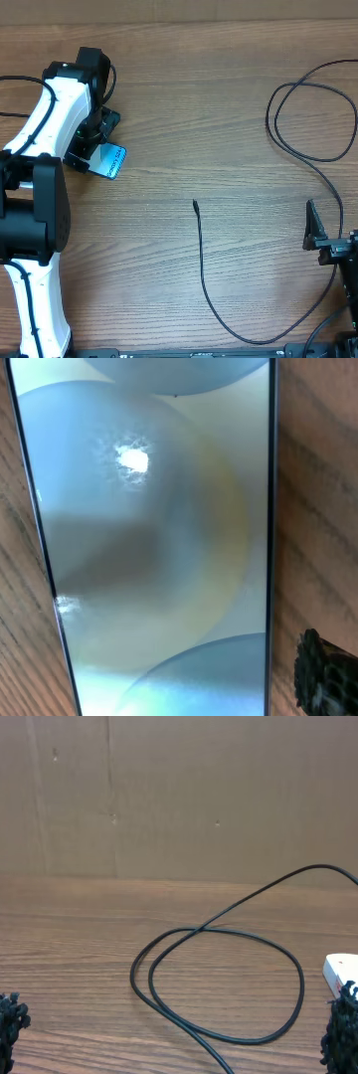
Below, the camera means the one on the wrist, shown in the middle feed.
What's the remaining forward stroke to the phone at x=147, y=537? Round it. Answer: around 1 in
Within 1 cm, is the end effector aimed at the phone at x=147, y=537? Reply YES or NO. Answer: NO
